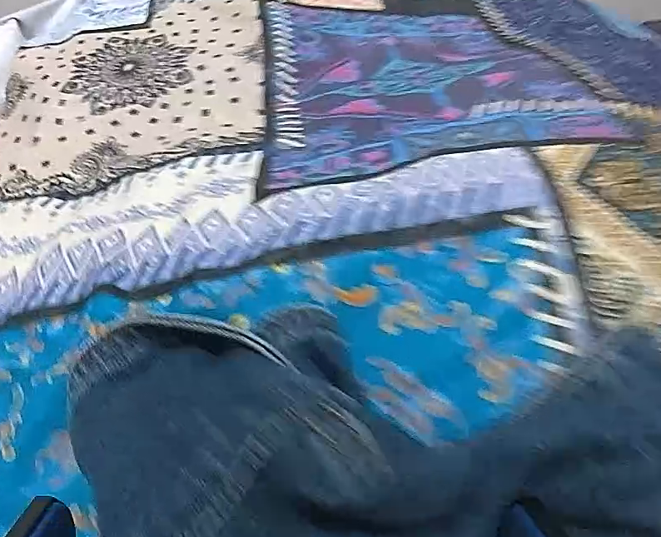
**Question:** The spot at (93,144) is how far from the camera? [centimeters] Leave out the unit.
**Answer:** 32.2

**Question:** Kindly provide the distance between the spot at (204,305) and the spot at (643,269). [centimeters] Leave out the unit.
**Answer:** 17.9

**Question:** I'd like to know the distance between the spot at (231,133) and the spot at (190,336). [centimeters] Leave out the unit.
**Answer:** 21.1

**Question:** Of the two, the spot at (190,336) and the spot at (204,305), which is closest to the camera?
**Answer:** spot at (190,336)

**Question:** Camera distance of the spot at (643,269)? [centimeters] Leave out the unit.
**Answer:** 18.1

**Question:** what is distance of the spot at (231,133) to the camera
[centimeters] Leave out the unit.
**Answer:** 32.4

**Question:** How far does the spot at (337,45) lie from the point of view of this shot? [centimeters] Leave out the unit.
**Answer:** 39.8

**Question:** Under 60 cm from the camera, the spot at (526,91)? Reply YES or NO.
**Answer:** YES

